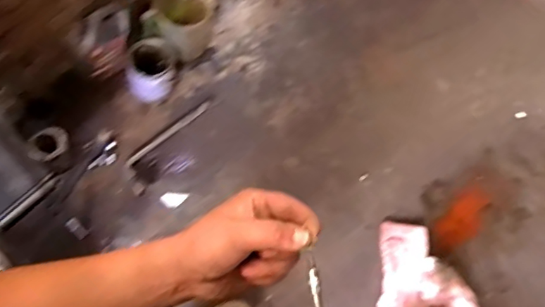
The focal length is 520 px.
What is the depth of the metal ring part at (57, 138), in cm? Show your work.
Opposite edges: (27, 143), (69, 143)
Physical size: about 12.8 cm
Apparent size = 69 - 27 = 42 px
Depth = focal length * physical size / apparent size = 520 * 12.8 / 42 = 158.5 cm
